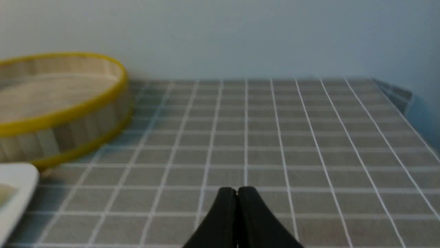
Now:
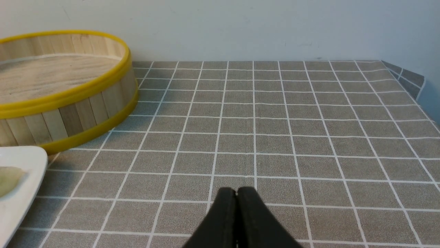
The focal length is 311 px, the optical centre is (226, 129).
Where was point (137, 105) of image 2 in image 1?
[130, 122]
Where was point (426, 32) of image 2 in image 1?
[412, 49]
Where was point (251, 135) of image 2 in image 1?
[243, 149]
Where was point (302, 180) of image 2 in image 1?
[291, 191]
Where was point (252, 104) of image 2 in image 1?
[245, 120]
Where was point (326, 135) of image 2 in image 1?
[315, 148]
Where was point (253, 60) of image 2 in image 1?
[246, 78]
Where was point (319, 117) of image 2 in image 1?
[310, 132]
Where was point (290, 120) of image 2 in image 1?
[282, 134]
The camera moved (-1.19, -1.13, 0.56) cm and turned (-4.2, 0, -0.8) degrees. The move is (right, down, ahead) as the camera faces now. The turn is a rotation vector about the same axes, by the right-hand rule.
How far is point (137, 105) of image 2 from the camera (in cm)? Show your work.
Match in image 1: (130, 122)
Lens distortion: small
Corrected for the turn = (130, 122) rotated by (4.2, 0, 0.8) degrees = (130, 98)
Disparity in x = 130 − 137 = -7 px, too small to triangulate
Depth by eye ≈ 46.9 cm
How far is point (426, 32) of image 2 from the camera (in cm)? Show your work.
Match in image 1: (412, 49)
Lens distortion: small
Corrected for the turn = (412, 49) rotated by (4.2, 0, 0.8) degrees = (417, 27)
Disparity in x = 417 − 426 = -9 px, too small to triangulate
Depth by eye ≈ 54.6 cm
